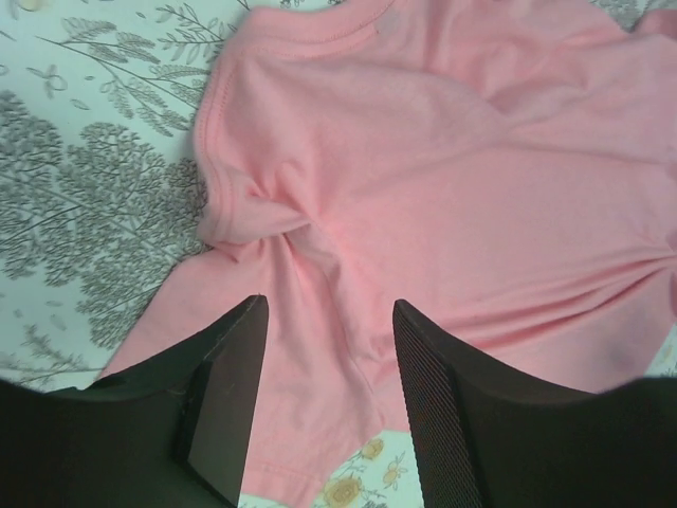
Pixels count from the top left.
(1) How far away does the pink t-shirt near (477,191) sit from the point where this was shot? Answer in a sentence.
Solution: The pink t-shirt near (477,191) sits 28.7cm from the camera.
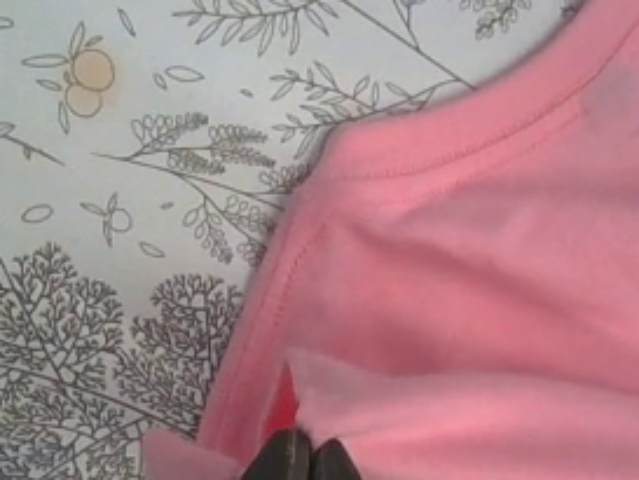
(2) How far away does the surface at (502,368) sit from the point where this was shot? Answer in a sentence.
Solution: The surface at (502,368) sits 26.6cm from the camera.
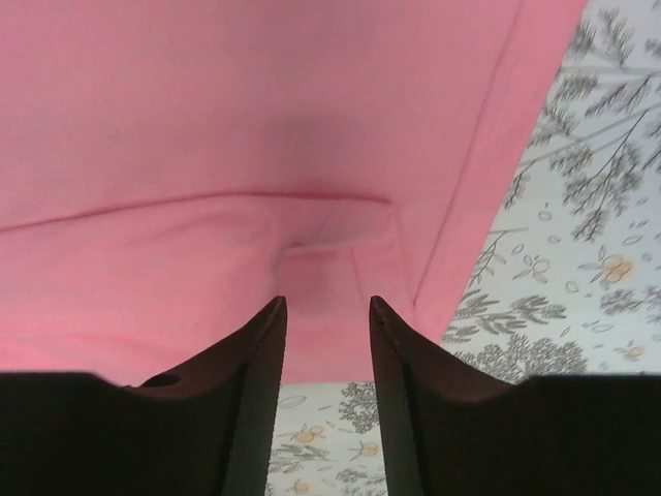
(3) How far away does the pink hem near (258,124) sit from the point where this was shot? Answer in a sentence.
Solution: The pink hem near (258,124) sits 17.4cm from the camera.
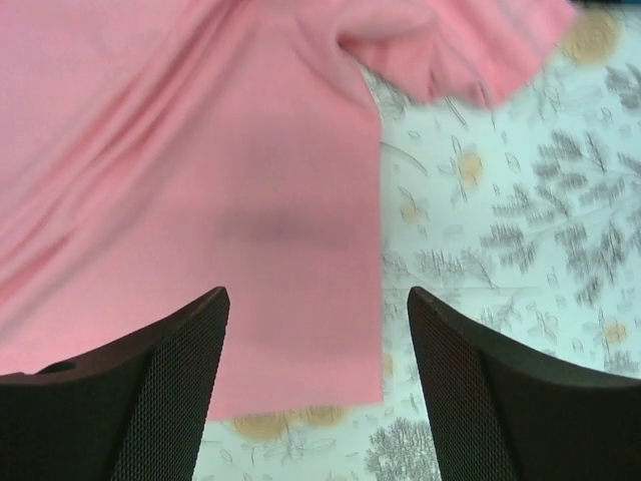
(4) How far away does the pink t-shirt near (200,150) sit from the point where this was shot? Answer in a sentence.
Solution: The pink t-shirt near (200,150) sits 22.1cm from the camera.
